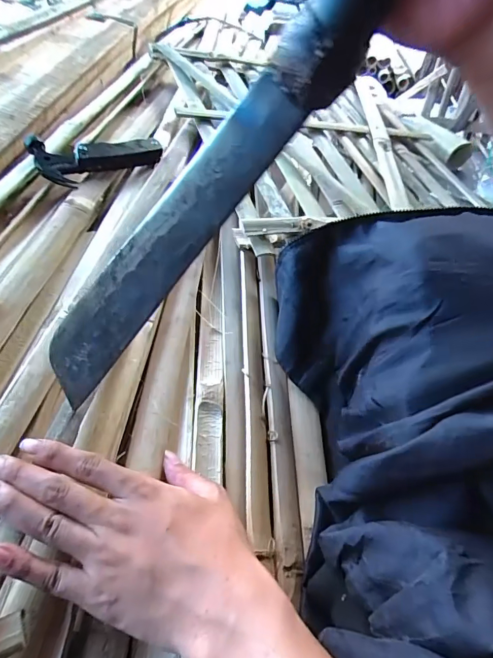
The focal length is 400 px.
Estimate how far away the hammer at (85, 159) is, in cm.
48.2
